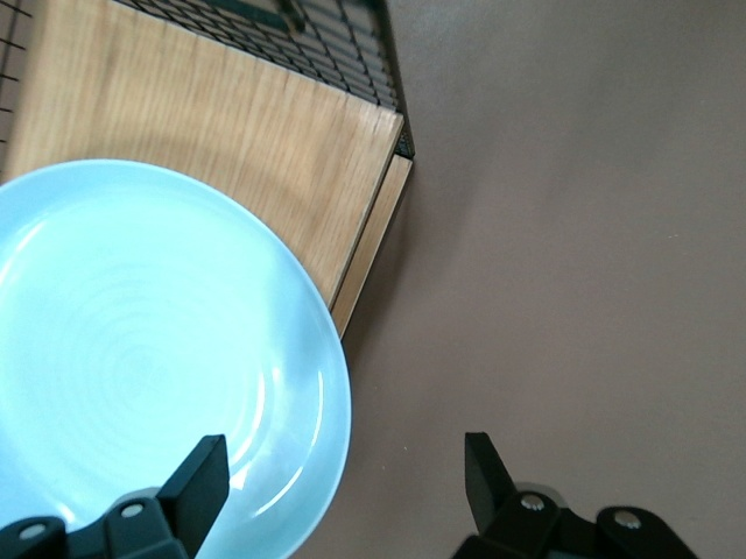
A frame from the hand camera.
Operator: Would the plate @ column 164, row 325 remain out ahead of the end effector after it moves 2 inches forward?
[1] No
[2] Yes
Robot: [1]
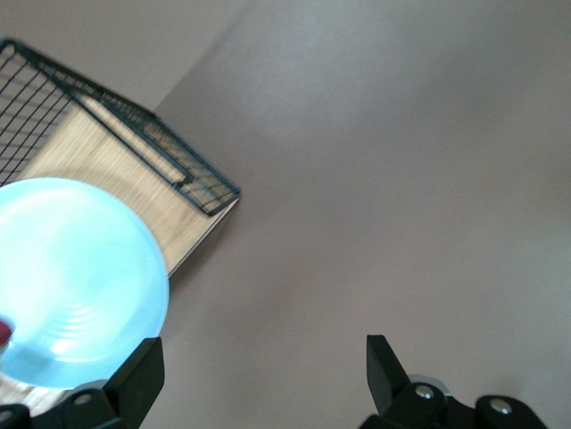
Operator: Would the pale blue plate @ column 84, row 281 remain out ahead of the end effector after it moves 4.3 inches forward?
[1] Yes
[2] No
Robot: [1]
